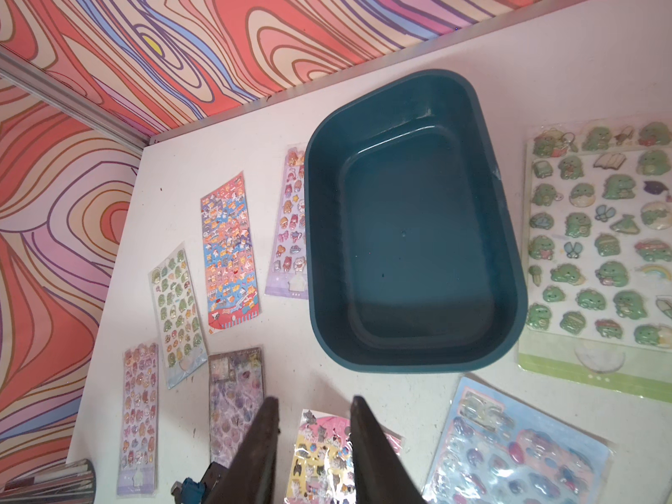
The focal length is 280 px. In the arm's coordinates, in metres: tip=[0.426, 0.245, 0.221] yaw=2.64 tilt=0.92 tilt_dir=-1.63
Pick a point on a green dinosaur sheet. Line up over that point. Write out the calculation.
Green dinosaur sheet: pixel (607, 244)
Where the gripper would land: (420, 379)
Gap right in the image: about 0.152 m
Gap up in the image: about 0.097 m
Image right, in the arm's axes = (cos(yaw), sin(yaw)) = (cos(2.64), sin(2.64)) = (-0.877, 0.481)
Image up, in the arm's axes = (-sin(yaw), cos(yaw)) = (-0.481, -0.877)
Move = gap right * image right + gap up * image up = 0.152 * (-0.877, 0.481) + 0.097 * (-0.481, -0.877) = (-0.180, -0.012) m
Goal = tip + move = (0.426, 0.245) + (-0.180, -0.012) = (0.246, 0.233) m
Distance to move = sqrt((-0.180)^2 + (-0.012)^2) = 0.180 m
Lined up to begin with (within 0.02 m)? 0.180 >= 0.02, so no
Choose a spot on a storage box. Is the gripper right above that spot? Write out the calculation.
Storage box: pixel (411, 227)
Where the gripper would land: (420, 379)
Gap right in the image: about 0.007 m, after correcting for the viewing angle (in raw pixels, the point is left of the landing spot)
Gap up in the image: about 0.141 m
Image right, in the arm's axes = (cos(yaw), sin(yaw)) = (cos(2.64), sin(2.64)) = (-0.877, 0.481)
Image up, in the arm's axes = (-sin(yaw), cos(yaw)) = (-0.481, -0.877)
Move = gap right * image right + gap up * image up = 0.007 * (-0.877, 0.481) + 0.141 * (-0.481, -0.877) = (-0.074, -0.120) m
Goal = tip + move = (0.426, 0.245) + (-0.074, -0.120) = (0.352, 0.125) m
Distance to move = sqrt((-0.074)^2 + (-0.120)^2) = 0.141 m
Lined up (within 0.02 m)? 0.141 >= 0.02, so no
